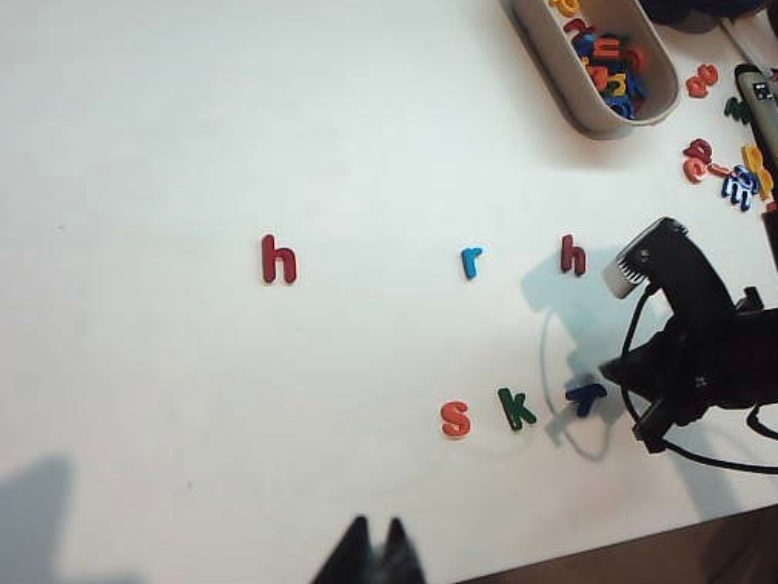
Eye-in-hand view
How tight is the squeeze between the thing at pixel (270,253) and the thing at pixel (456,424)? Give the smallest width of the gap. approx. 13.4 cm
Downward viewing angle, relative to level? approx. 62°
